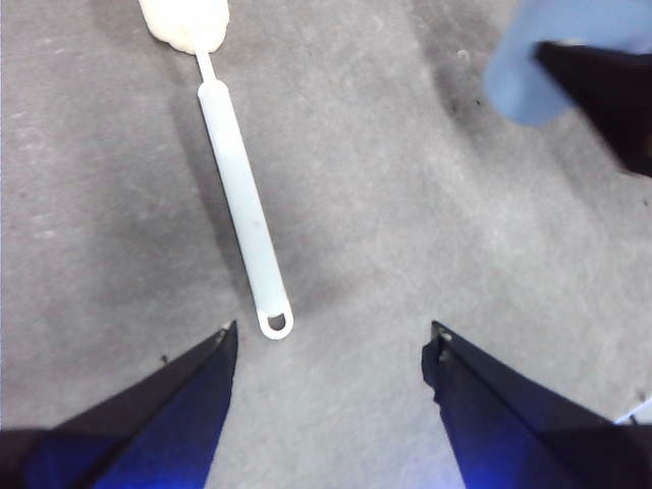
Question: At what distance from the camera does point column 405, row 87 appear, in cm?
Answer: 35.8cm

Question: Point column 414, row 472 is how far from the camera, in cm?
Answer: 26.6cm

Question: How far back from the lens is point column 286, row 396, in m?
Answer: 0.261m

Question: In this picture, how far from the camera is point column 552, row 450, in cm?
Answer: 7.5cm

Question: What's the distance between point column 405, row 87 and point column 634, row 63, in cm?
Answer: 18.5cm

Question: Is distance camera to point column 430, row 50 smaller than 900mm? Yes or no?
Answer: yes

